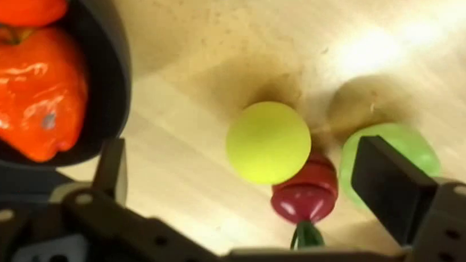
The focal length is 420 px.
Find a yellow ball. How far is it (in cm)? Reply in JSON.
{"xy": [269, 136], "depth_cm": 26.0}
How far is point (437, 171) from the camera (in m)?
0.271
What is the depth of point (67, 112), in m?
0.262
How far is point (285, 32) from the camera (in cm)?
26.6
